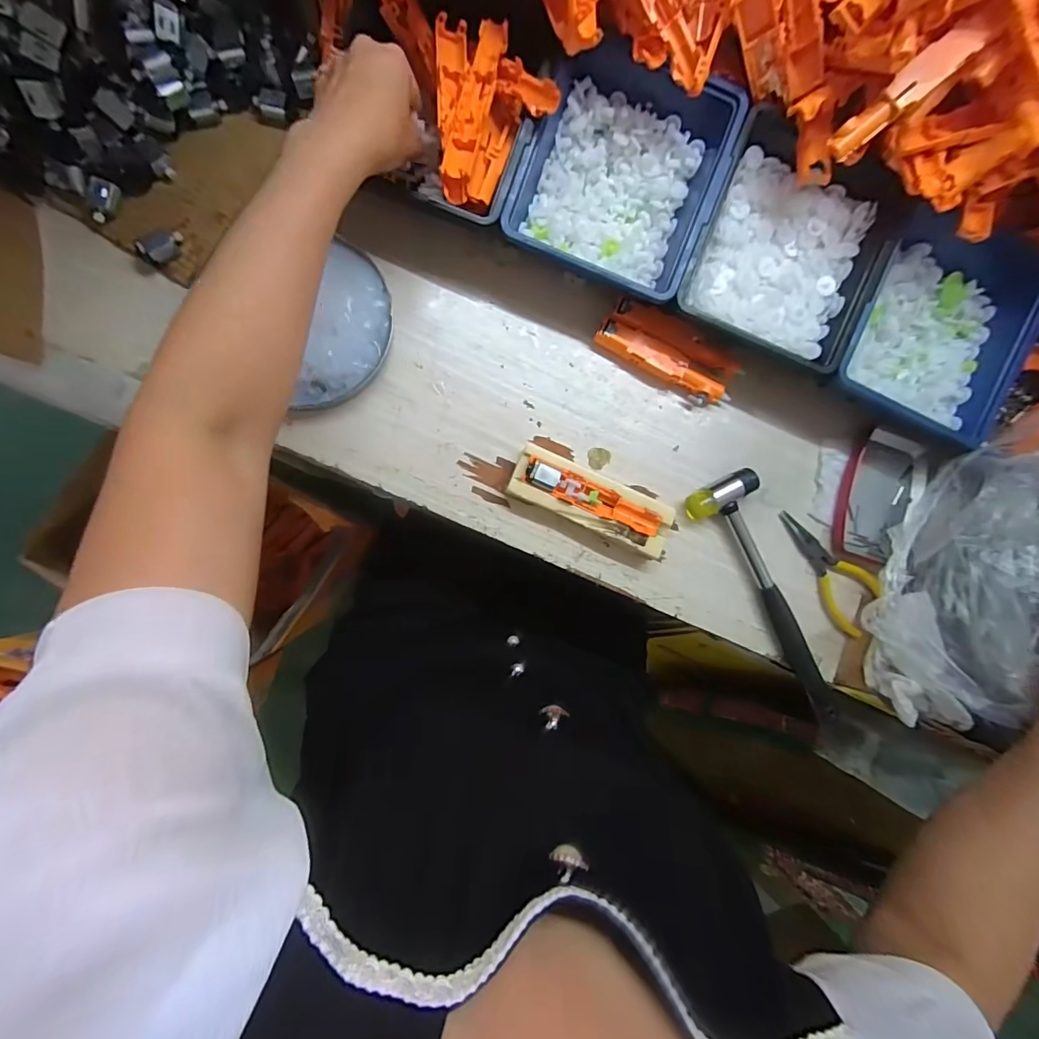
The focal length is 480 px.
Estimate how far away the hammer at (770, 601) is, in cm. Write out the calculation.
Edge pixels: (733, 472), (817, 720)
Physical size across the line of sight ~ 23.0 cm
Apparent size = sqrt((817 - 733)**2 + (720 - 472)**2) = 262 px
Depth = focal length * physical size / apparent size = 480 * 23.0 / 262 = 42.1 cm
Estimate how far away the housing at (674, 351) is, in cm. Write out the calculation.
Edge pixels: (605, 318), (729, 380)
Physical size across the line of sight ~ 12.1 cm
Apparent size = sqrt((729 - 605)**2 + (380 - 318)**2) = 139 px
Depth = focal length * physical size / apparent size = 480 * 12.1 / 139 = 41.8 cm
